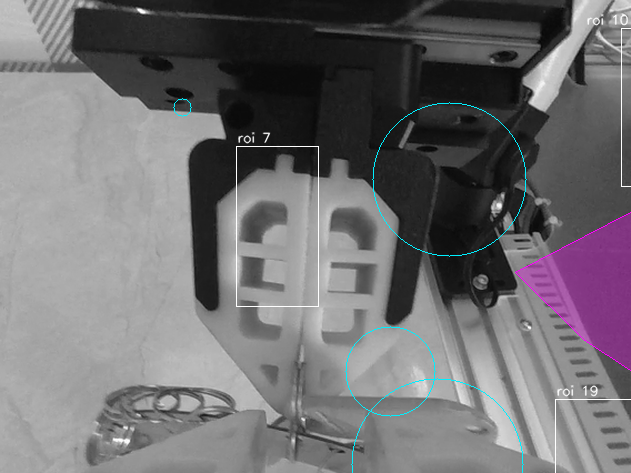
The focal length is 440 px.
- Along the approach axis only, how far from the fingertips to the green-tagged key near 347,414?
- 0.6 centimeters.
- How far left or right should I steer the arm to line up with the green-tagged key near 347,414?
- Right by 0.7 centimeters.
